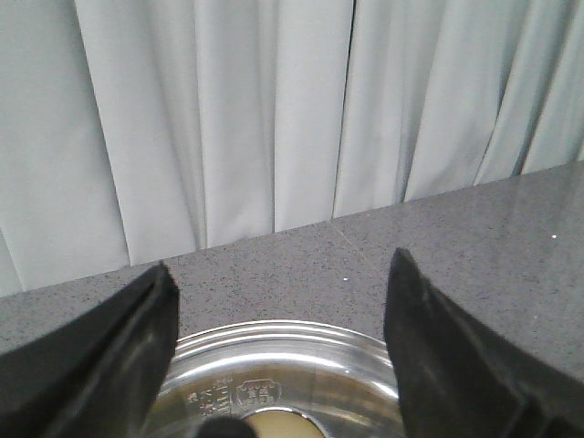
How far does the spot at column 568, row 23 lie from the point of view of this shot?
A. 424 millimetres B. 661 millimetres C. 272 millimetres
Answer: B
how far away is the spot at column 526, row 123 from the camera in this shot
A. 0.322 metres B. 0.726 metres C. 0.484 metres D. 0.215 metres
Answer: B
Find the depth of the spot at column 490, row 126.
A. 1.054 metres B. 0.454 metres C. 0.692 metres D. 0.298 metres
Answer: C
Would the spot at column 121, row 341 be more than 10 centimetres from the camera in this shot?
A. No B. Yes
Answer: A
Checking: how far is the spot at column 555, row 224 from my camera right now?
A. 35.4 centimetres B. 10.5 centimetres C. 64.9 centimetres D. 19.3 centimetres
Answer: C
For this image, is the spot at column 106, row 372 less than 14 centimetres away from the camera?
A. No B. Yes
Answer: B
